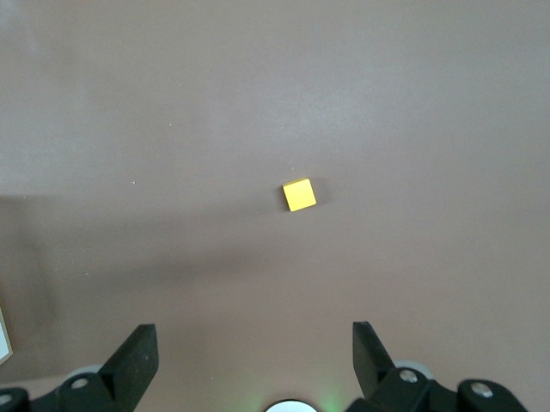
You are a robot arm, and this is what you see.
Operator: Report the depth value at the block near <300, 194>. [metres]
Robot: around 0.619 metres
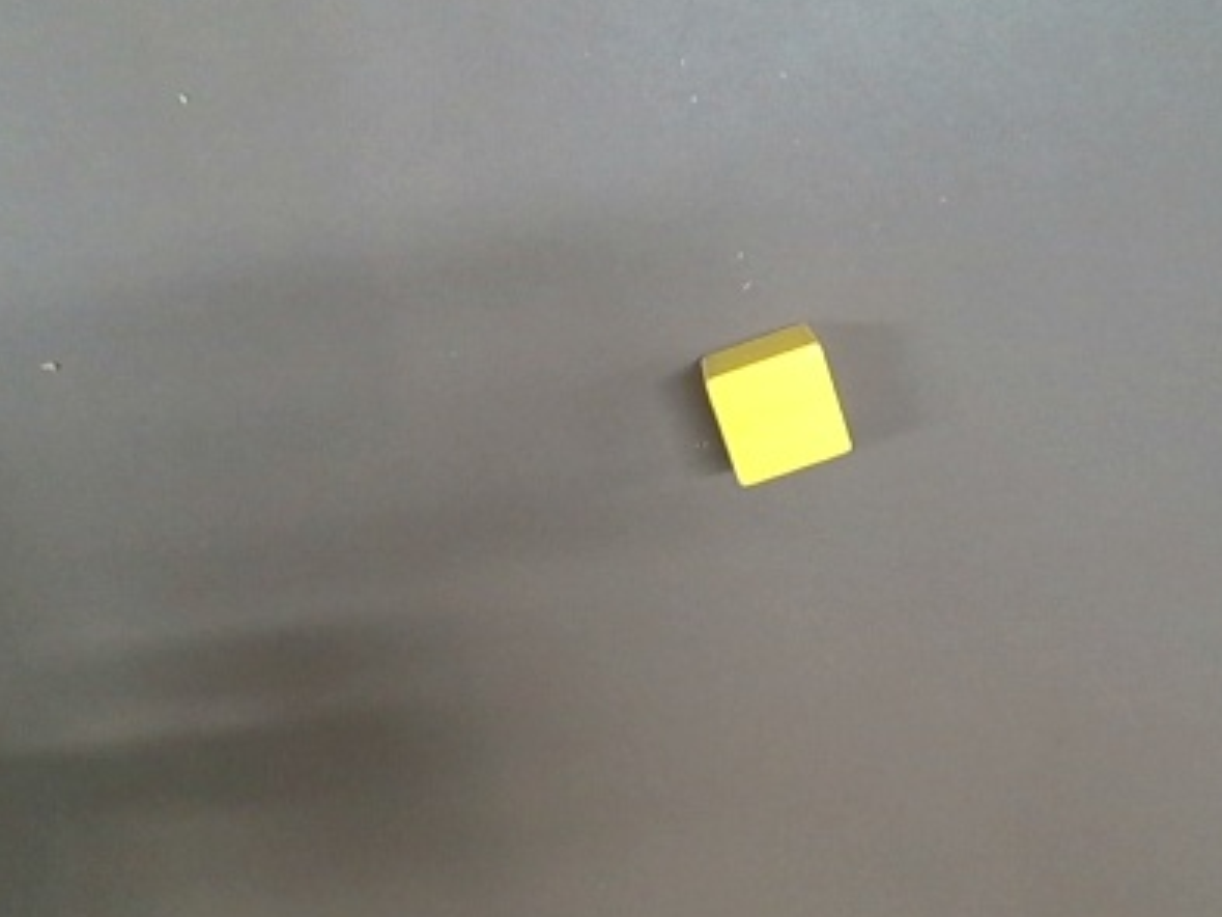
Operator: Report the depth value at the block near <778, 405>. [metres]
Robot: around 0.502 metres
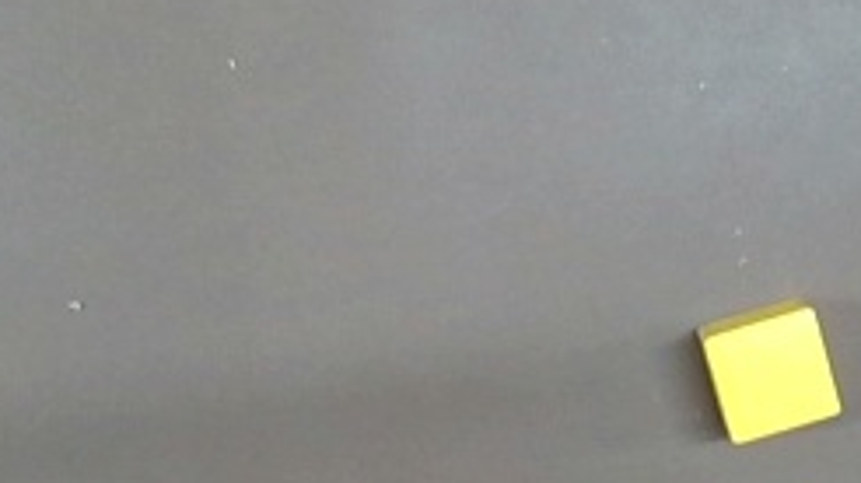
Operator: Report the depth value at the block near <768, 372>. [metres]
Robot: around 0.595 metres
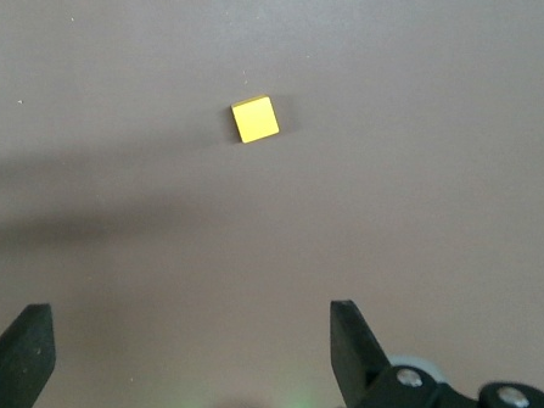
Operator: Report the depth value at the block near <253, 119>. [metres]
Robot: around 0.619 metres
